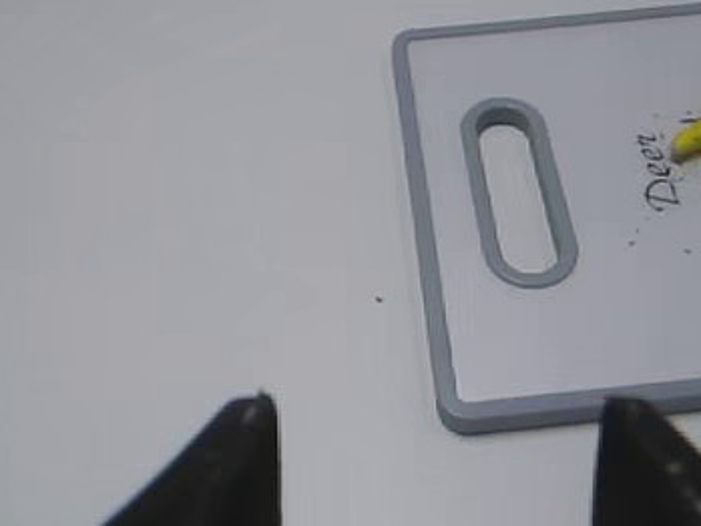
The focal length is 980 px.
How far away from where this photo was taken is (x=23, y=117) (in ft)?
1.642

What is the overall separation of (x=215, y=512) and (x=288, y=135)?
1.270 feet

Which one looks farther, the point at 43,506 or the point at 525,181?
the point at 525,181

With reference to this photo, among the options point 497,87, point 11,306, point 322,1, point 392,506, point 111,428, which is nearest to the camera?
point 392,506

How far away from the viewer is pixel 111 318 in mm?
420

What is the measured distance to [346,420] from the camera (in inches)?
15.02

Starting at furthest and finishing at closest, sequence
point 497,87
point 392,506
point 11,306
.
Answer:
point 497,87 → point 11,306 → point 392,506

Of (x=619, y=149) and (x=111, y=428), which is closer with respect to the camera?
(x=111, y=428)

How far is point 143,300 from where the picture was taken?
42.4 cm

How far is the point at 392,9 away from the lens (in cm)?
52.8

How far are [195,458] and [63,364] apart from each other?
0.321 meters

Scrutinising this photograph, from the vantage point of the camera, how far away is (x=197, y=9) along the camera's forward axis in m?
0.542

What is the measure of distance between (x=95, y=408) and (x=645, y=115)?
277 mm

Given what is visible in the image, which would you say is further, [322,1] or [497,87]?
[322,1]

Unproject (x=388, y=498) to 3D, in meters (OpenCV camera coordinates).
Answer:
(0.014, 0.085, 0.361)

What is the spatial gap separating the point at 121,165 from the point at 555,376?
0.750ft

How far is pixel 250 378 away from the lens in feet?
1.301

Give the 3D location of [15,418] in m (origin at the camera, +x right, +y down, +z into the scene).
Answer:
(-0.128, 0.059, 0.396)

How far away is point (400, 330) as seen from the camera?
403mm

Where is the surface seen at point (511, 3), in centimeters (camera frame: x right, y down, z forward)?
(8.7, -14.1, 52.3)

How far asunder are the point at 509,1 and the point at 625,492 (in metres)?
0.446

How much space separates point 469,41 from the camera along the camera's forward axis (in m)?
0.500

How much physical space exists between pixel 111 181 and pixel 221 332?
0.106 m
